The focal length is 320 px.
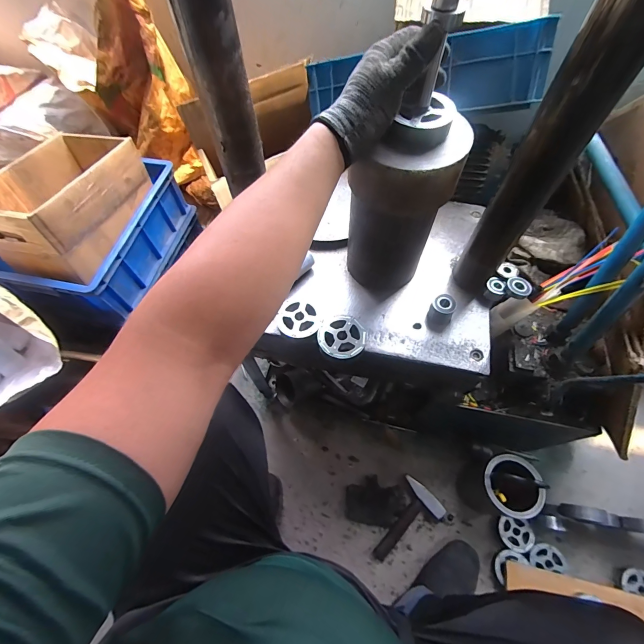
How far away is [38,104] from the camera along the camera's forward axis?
0.988 meters

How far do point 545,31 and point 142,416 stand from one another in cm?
77.1

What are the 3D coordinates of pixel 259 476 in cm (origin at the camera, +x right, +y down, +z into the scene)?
(-9.8, 24.0, 50.3)

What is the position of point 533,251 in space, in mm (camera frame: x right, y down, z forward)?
(447, -149, 684)

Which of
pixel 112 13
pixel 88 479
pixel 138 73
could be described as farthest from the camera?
pixel 138 73

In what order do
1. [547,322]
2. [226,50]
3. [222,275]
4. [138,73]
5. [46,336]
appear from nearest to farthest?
[222,275]
[226,50]
[46,336]
[547,322]
[138,73]

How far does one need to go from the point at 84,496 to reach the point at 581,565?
105.9 cm

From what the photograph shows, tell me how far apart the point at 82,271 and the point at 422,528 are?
97.5 centimetres

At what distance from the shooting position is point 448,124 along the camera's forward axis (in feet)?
1.238

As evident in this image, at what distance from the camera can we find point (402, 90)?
0.322 metres

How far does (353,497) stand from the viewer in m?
0.829

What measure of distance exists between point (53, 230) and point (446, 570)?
1102mm

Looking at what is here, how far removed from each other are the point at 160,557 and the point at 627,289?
0.684 meters

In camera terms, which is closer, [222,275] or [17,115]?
[222,275]

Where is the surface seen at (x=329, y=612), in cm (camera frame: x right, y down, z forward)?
(0.7, 28.8, 32.0)

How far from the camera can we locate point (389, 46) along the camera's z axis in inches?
12.81

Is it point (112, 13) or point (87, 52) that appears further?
point (87, 52)

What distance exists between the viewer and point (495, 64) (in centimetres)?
56.4

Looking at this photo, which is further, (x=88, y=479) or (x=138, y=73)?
(x=138, y=73)

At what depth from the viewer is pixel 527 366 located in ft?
1.979

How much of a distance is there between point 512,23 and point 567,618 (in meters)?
0.844

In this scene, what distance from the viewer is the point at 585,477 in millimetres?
845

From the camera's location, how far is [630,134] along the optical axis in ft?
1.926
